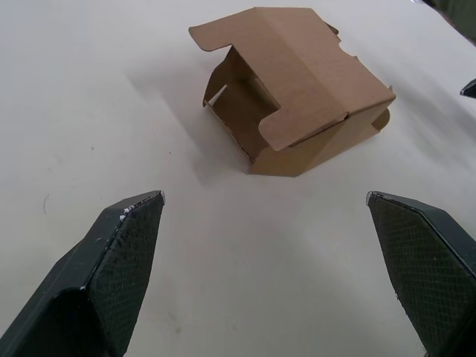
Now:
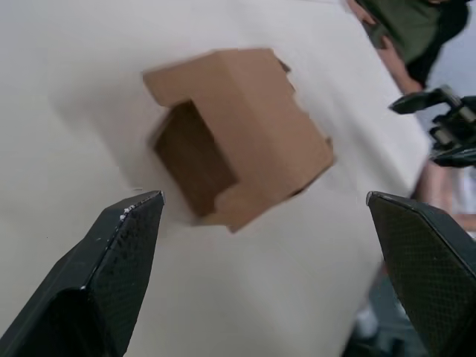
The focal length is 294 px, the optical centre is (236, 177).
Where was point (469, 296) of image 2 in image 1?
on the gripper
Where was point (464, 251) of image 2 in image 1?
on the gripper
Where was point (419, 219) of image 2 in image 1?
on the gripper
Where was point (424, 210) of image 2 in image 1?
on the gripper
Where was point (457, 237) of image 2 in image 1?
on the gripper
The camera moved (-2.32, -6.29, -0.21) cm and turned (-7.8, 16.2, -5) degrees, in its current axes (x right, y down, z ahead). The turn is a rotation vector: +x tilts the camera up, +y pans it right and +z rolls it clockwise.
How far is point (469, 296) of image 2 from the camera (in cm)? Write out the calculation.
Same point in image 1: it moves with the camera, so can't triangulate
Estimated depth ≈ 5.7 cm
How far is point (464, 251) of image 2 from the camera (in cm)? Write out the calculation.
Same point in image 1: it moves with the camera, so can't triangulate
Estimated depth ≈ 6.1 cm
